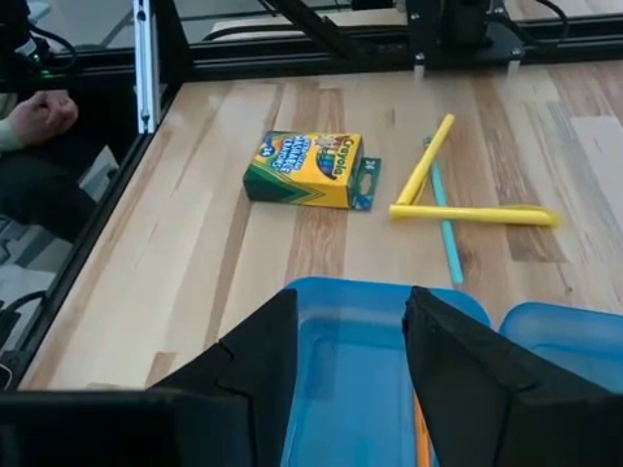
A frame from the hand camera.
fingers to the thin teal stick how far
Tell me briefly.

Around 25.2 cm, I'd say.

